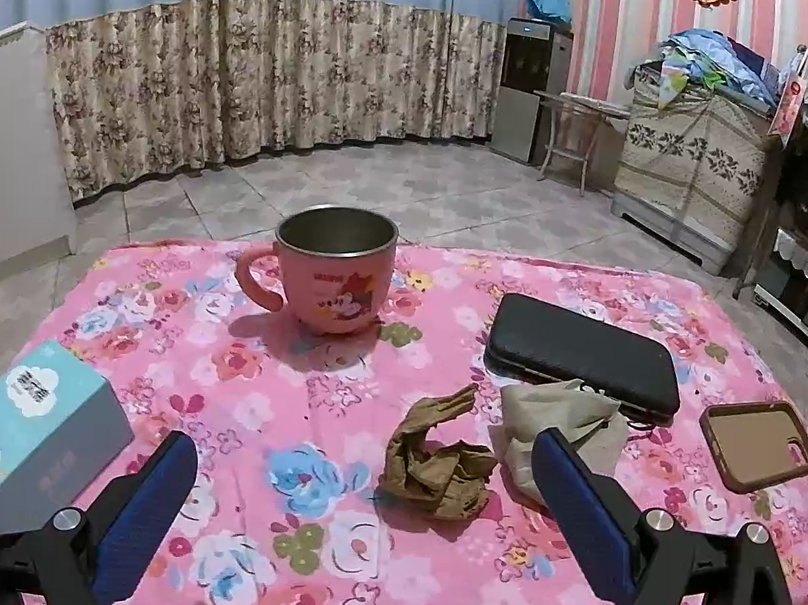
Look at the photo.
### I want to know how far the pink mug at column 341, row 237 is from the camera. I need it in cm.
That's 29.0 centimeters.

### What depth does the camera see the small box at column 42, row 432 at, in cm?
14.6 centimeters, roughly.

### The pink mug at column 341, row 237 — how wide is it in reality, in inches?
3.9 inches, roughly.

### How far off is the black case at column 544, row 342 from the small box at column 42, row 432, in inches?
Close to 12.0 inches.

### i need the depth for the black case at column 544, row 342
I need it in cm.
About 26.7 centimeters.

